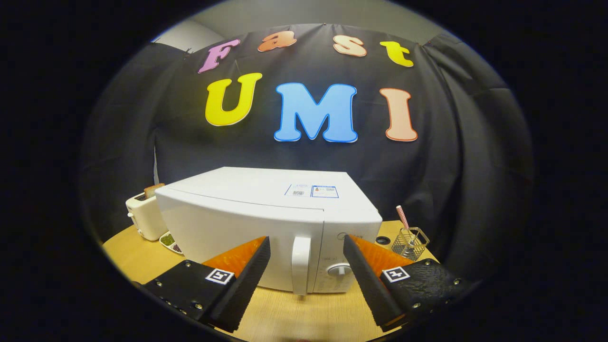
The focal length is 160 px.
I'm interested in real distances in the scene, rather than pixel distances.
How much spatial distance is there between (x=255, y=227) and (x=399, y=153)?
0.647m

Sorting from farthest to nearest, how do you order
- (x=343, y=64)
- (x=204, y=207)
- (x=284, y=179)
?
(x=343, y=64) → (x=284, y=179) → (x=204, y=207)

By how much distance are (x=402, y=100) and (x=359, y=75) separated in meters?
0.240

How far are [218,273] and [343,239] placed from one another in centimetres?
14.1

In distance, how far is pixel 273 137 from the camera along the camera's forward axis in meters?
0.623

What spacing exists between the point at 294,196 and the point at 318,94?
1.873 feet

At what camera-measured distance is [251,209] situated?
0.170 m

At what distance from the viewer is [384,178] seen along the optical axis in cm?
61.2

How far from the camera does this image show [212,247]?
190 millimetres

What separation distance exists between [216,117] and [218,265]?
0.761 metres

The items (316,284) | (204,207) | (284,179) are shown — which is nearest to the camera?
(204,207)

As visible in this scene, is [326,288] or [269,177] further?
[269,177]

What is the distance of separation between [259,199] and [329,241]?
0.108 metres

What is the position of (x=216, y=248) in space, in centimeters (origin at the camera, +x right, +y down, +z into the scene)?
(-14.4, 12.8, 18.9)

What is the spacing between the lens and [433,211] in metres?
0.532

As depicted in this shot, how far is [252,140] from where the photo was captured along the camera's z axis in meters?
0.626

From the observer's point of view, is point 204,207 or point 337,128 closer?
point 204,207

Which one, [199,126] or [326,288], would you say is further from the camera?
[199,126]

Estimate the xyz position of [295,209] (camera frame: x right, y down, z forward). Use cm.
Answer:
(-1.5, 4.3, 17.7)

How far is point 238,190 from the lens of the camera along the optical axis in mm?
228

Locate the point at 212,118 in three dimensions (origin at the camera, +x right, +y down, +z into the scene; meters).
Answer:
(-0.473, -0.329, 0.606)

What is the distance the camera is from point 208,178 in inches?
11.37

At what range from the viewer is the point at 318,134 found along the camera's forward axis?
2.012 feet
